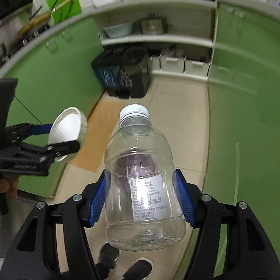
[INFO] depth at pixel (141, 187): 0.09 meters
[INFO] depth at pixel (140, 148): 0.10 meters
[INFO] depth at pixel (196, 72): 0.95 meters
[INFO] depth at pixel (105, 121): 1.01 meters
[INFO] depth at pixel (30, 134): 0.17 meters
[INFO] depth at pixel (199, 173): 0.71 meters
